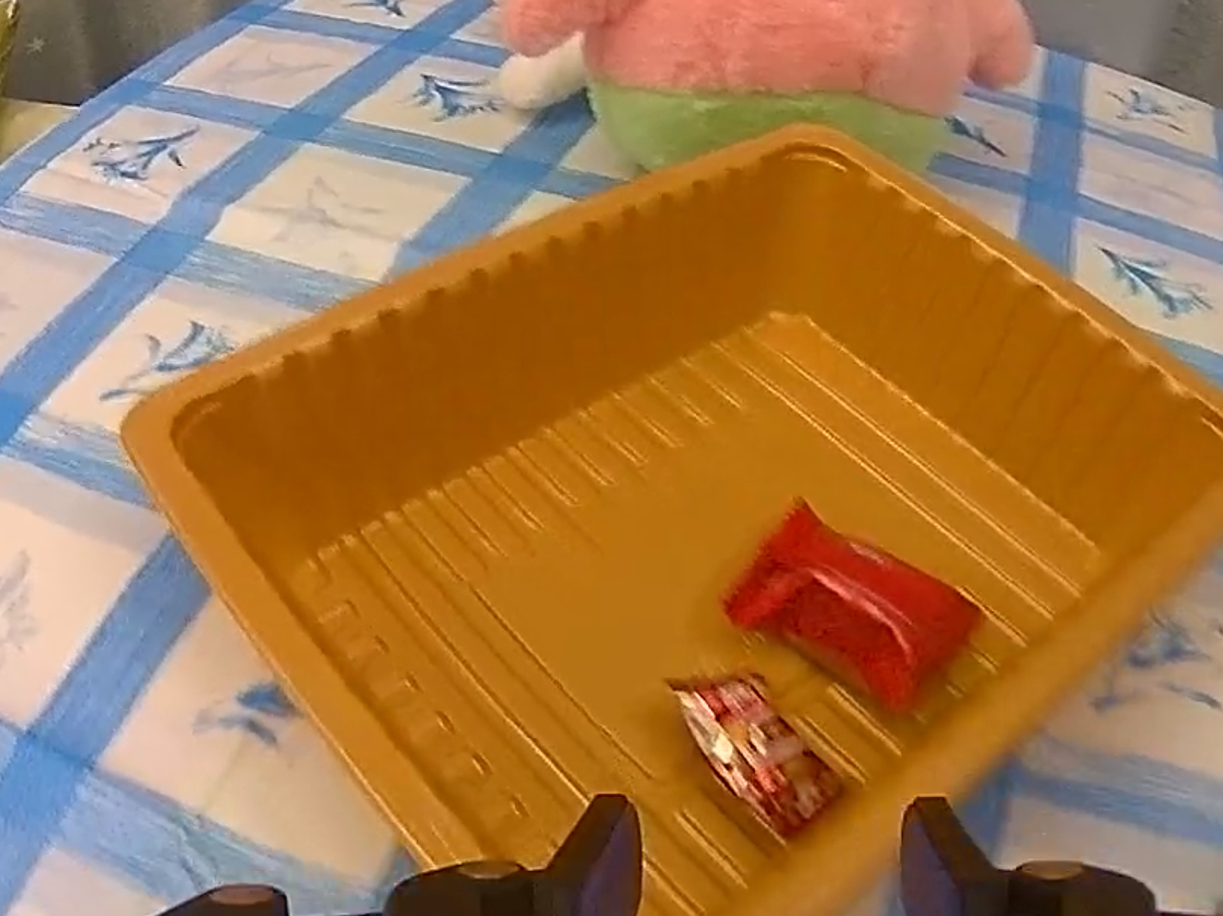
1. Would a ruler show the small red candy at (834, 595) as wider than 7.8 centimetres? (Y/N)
N
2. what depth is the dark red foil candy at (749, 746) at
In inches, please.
11.1 inches
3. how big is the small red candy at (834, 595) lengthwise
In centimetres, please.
6.0 centimetres
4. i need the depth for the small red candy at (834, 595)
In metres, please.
0.302 metres
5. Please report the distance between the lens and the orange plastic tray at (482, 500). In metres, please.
0.344 metres
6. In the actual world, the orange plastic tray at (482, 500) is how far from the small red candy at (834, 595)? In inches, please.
4.7 inches
